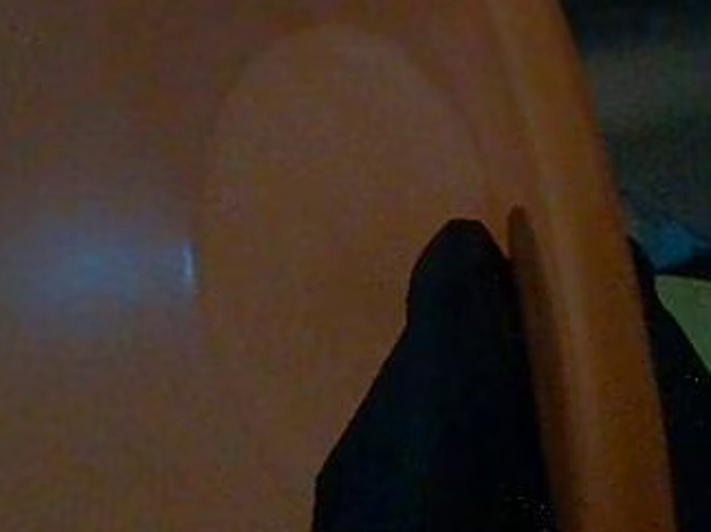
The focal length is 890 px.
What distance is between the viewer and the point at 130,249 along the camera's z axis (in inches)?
6.92

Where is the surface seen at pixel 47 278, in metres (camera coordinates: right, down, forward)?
(-0.061, 0.002, 0.184)

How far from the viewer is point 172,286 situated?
0.569 feet

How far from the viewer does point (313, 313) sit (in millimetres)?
138

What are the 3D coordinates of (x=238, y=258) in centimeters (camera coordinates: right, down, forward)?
(-2.0, -0.2, 15.6)

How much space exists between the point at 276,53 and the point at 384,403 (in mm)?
73

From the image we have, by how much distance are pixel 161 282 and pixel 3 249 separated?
37 millimetres

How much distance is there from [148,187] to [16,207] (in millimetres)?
33

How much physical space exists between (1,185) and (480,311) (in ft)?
0.453

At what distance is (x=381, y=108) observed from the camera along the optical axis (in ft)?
0.368

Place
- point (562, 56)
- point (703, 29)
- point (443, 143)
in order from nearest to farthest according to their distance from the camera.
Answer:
point (562, 56)
point (443, 143)
point (703, 29)

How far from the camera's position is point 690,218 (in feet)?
0.886

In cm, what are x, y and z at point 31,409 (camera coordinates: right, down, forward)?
(-6.5, 2.9, 18.8)

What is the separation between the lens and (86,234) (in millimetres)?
180

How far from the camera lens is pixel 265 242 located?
14.6 centimetres

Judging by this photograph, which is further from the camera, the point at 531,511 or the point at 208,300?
the point at 208,300

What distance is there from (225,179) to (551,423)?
100 mm

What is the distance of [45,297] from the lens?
18.5 cm

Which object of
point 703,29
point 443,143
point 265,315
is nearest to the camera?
point 443,143

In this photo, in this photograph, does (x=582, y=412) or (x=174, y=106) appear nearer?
(x=582, y=412)

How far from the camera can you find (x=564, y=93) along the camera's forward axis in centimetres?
5.9
